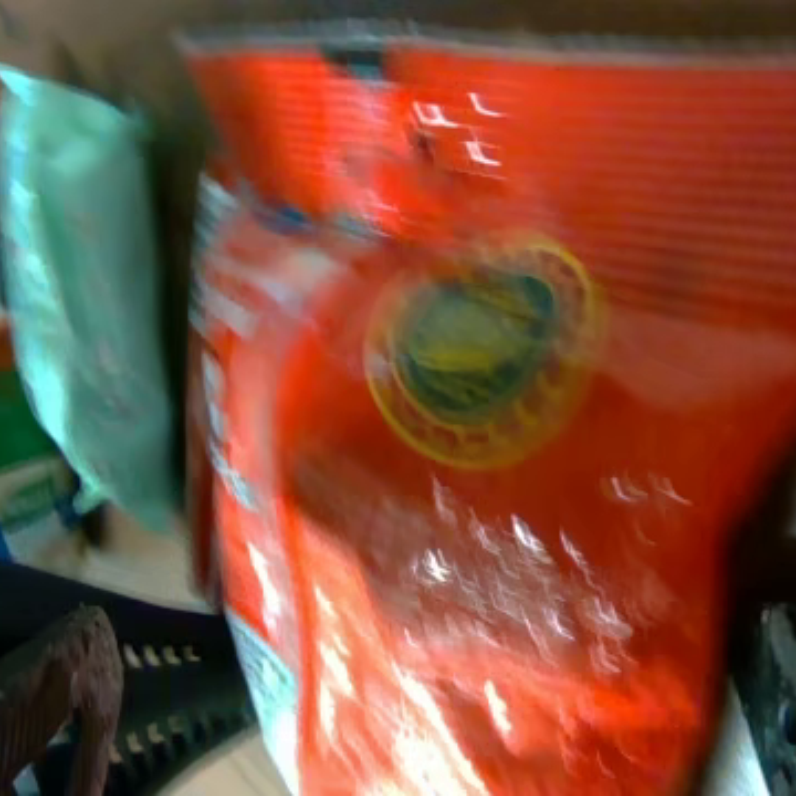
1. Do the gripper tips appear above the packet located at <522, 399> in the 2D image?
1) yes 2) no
2
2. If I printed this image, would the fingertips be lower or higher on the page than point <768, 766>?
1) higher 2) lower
1
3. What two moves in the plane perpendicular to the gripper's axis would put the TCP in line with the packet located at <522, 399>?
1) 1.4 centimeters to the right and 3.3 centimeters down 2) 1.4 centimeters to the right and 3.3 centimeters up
2
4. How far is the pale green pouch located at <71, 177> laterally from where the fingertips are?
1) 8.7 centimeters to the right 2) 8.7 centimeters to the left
2
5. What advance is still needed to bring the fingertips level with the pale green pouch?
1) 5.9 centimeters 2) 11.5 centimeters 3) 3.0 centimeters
2
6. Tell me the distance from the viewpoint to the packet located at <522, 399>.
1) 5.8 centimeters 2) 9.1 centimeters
2
